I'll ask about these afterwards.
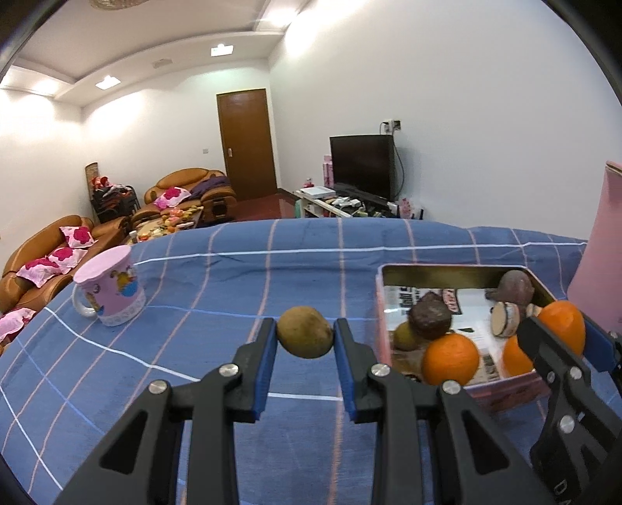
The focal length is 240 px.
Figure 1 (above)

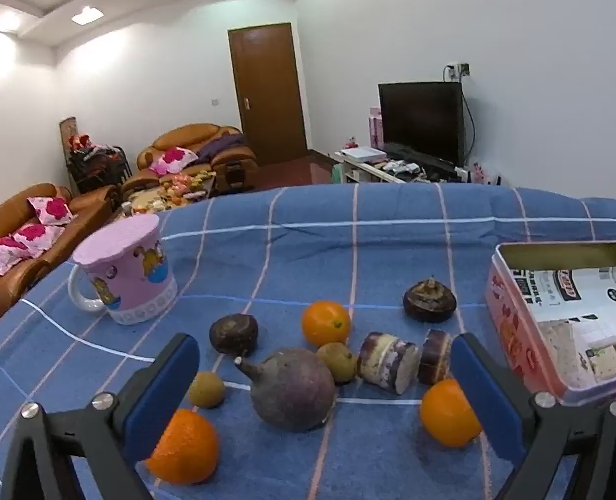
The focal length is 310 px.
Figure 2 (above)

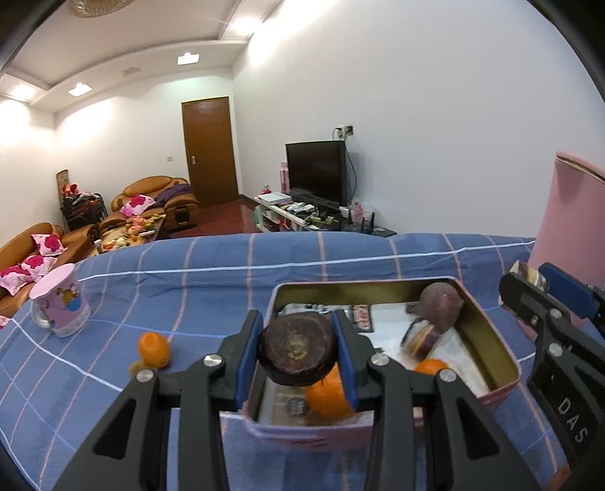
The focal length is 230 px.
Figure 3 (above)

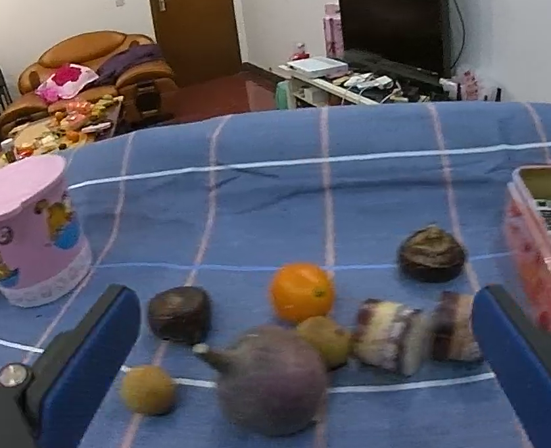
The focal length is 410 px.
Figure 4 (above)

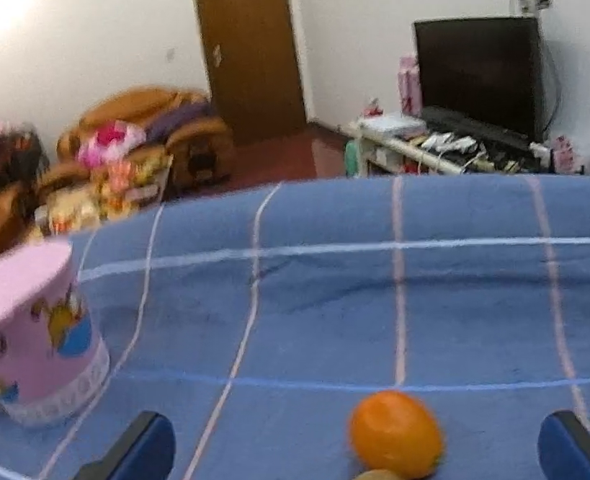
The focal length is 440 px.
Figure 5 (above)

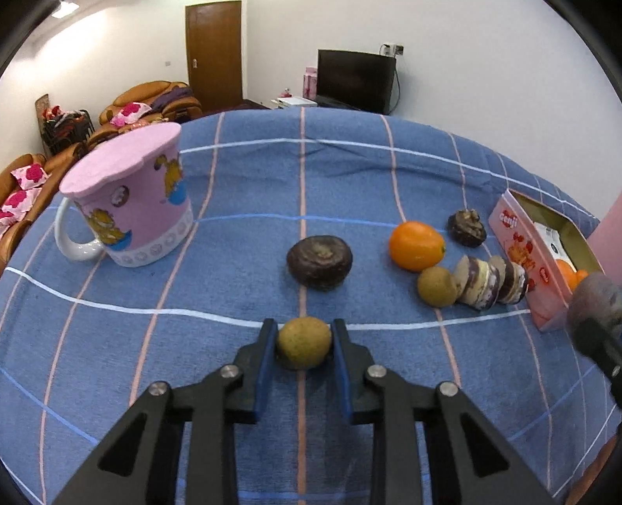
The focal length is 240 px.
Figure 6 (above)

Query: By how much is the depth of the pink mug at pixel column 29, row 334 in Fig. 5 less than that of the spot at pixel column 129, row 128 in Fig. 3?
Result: 260.7 cm.
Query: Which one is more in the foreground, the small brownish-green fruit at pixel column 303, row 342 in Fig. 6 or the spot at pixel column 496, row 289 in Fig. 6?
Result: The small brownish-green fruit at pixel column 303, row 342 in Fig. 6.
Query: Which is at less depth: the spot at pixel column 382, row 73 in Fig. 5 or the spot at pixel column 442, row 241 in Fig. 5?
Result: The spot at pixel column 442, row 241 in Fig. 5.
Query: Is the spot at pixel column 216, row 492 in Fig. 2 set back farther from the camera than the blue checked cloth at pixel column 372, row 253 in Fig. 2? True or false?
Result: False.
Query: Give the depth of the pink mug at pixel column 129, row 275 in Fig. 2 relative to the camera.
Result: 24.8 cm.
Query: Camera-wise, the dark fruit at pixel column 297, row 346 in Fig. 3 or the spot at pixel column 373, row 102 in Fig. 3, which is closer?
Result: The dark fruit at pixel column 297, row 346 in Fig. 3.
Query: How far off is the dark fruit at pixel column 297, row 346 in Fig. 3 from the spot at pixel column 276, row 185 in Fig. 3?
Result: 289.4 cm.
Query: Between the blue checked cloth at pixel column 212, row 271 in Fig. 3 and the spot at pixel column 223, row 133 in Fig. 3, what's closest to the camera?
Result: The blue checked cloth at pixel column 212, row 271 in Fig. 3.
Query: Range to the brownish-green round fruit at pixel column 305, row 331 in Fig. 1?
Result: 10.8 cm.
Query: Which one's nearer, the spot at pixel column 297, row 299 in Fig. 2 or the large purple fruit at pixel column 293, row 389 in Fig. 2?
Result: The large purple fruit at pixel column 293, row 389 in Fig. 2.
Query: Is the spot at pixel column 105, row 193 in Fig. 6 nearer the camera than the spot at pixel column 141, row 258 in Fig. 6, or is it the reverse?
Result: The spot at pixel column 105, row 193 in Fig. 6.
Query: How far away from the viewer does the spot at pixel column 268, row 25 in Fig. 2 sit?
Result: 341.5 cm.
